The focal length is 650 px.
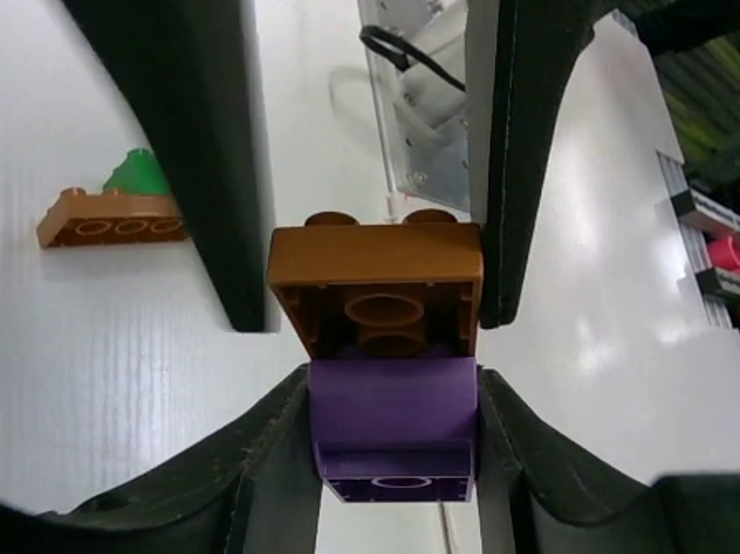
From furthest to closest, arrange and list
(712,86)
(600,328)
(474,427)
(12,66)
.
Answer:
(712,86), (600,328), (12,66), (474,427)

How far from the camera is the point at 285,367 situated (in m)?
0.330

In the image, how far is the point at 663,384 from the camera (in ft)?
1.969

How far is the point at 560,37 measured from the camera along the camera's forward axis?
0.077 metres

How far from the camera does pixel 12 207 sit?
0.895ft

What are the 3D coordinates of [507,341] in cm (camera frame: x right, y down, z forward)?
(9.8, 4.6, 45.3)

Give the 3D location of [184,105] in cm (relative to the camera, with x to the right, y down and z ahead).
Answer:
(-2.3, -2.1, 8.4)

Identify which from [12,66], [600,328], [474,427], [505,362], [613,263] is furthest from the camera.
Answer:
[613,263]

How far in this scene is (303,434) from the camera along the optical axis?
0.398 ft

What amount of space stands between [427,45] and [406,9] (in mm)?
92

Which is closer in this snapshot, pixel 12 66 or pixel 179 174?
pixel 179 174

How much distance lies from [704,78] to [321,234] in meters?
4.973

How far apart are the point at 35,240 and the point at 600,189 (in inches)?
21.38

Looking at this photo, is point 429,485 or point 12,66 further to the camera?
point 12,66

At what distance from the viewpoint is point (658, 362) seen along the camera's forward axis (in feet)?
2.004

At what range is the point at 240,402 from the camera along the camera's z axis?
0.306 m

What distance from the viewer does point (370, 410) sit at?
0.121 metres

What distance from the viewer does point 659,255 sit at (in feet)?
2.326

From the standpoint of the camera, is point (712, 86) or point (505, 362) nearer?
point (505, 362)

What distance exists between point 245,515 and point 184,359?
222mm

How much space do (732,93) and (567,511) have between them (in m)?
5.570

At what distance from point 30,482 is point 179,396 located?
0.066m

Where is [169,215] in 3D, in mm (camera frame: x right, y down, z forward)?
(-84, -26, 284)
